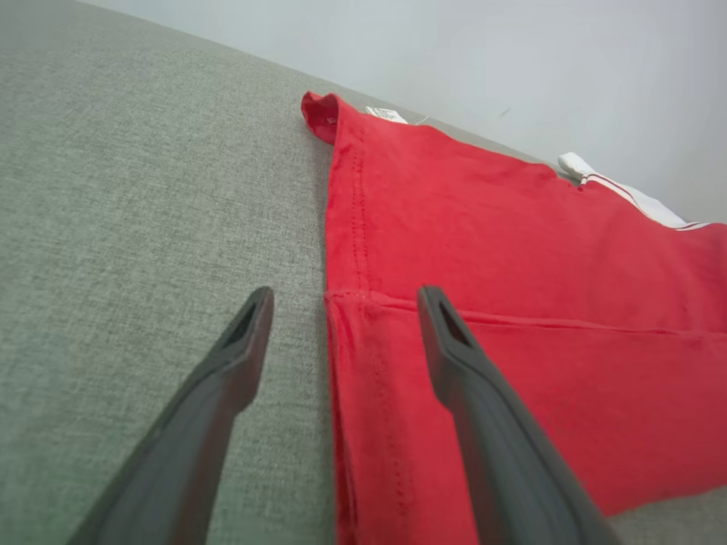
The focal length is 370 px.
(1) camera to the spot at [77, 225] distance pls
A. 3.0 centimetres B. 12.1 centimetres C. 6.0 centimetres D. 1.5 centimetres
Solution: B.
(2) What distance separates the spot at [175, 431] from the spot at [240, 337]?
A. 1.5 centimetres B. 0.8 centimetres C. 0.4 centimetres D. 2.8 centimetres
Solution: D.
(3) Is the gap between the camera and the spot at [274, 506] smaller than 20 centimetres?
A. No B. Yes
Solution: B.
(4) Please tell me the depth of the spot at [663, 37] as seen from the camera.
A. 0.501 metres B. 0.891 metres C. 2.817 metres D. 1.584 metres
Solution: A.
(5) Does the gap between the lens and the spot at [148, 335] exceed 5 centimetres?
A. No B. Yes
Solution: B.
